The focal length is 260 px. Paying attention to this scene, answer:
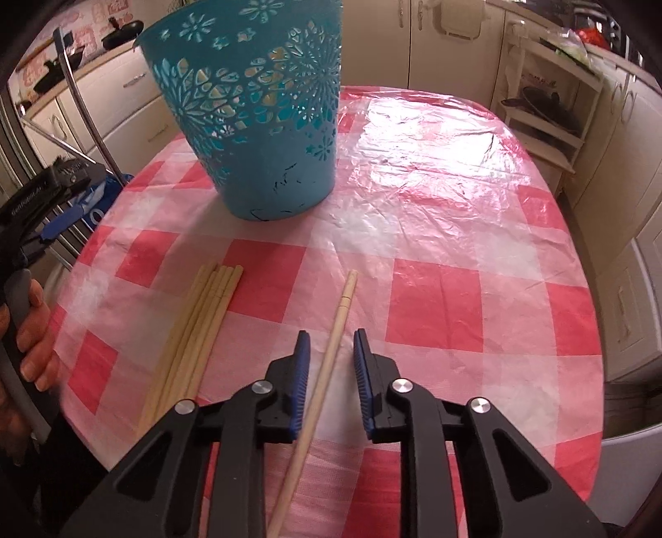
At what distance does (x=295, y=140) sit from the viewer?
13.3cm

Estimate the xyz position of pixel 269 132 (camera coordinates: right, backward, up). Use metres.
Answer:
(-0.035, -0.121, 0.079)

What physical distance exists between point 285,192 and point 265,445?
0.151 metres

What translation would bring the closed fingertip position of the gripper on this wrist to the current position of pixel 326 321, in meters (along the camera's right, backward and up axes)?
(-0.005, -0.007, 0.013)

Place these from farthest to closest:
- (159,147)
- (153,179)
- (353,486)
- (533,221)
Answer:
(159,147), (153,179), (533,221), (353,486)

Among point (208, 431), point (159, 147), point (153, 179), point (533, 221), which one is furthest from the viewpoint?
point (159, 147)

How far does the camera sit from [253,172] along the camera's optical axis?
14.3 centimetres

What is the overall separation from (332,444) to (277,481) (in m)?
0.034

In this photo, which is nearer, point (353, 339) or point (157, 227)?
point (353, 339)

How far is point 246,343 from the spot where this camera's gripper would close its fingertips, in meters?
0.049

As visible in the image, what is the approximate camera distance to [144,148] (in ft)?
2.778

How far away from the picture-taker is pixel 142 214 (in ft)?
0.673

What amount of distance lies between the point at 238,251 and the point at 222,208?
2.17 inches

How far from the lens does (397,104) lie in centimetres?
28.2

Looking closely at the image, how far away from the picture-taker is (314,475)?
91 millimetres

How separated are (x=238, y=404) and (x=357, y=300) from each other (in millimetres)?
90

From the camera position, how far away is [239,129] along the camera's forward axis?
11.3cm

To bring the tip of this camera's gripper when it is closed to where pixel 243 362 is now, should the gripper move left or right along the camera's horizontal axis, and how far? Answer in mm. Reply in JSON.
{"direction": "left", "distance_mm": 50}

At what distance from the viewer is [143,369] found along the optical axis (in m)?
0.122

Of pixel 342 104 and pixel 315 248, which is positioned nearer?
pixel 315 248

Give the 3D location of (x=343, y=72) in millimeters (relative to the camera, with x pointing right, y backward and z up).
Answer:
(45, -851, 899)

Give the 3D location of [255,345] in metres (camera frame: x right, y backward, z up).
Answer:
(-0.042, -0.132, -0.037)

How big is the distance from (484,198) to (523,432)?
0.583 feet

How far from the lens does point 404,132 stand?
0.242 metres

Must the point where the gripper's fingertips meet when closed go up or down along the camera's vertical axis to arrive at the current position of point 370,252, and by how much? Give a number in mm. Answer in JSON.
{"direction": "up", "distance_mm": 52}

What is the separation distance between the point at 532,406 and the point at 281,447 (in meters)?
0.134

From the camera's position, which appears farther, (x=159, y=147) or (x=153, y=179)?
(x=159, y=147)
